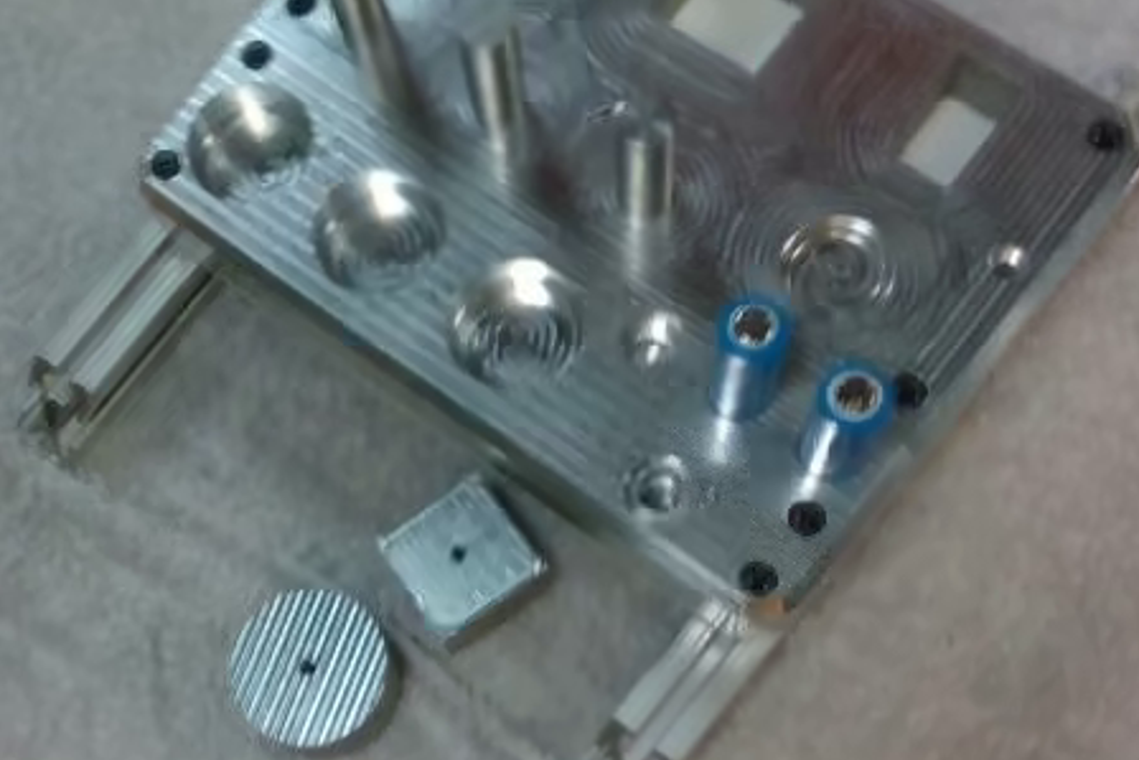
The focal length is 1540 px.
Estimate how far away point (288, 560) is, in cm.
51.2
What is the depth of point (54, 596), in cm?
52.2
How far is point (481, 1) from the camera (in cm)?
48.3
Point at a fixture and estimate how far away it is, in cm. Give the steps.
Pixel: (598, 296)
Opposite edges: (227, 47), (905, 477)
Size in the image = √((905 - 227)² + (477 - 47)²) = 803 px
Real size ≈ 24.7 cm
Distance = focal length × real size / size in the image = 1540 × 24.7 / 803 = 47.4 cm
